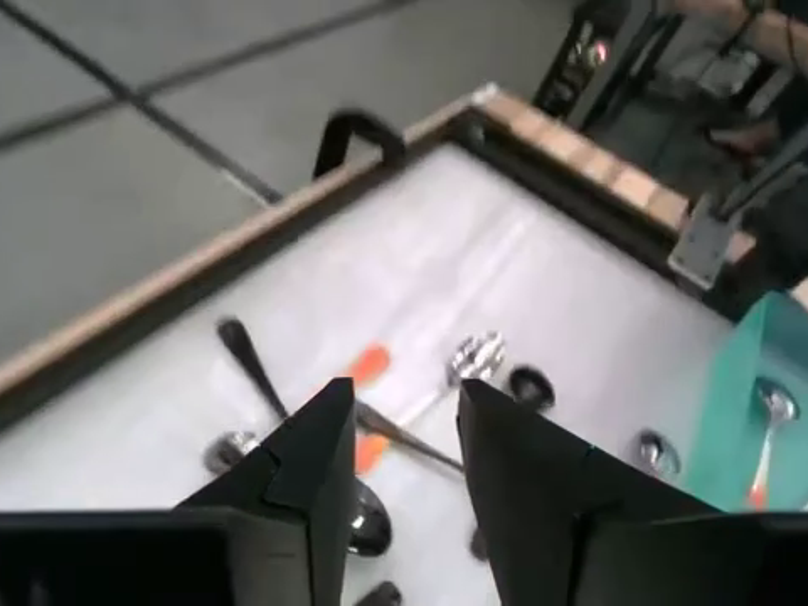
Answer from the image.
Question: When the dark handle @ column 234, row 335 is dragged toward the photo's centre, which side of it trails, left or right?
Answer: left

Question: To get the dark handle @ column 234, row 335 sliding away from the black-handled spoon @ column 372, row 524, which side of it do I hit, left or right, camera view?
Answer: right

